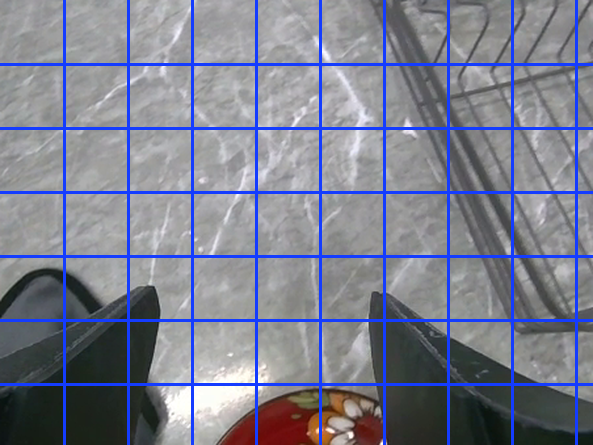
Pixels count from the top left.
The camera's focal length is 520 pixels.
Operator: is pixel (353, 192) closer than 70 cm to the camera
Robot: Yep
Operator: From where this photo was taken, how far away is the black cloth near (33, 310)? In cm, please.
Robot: Around 36.6 cm
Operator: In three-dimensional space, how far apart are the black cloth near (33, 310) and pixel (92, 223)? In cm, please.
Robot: Around 8.0 cm
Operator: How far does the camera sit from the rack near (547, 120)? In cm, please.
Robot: Around 44.4 cm
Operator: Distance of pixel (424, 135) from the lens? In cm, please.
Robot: Around 43.8 cm
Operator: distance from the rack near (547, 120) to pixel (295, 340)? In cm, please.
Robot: Around 28.5 cm
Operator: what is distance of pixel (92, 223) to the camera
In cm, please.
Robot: Around 40.5 cm
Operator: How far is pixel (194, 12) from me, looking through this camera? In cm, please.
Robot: Around 48.8 cm
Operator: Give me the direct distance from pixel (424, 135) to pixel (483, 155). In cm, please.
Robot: Around 5.1 cm
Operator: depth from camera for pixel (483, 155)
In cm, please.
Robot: Around 43.2 cm
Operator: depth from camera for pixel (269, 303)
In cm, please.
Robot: Around 38.2 cm
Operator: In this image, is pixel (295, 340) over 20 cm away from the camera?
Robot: Yep
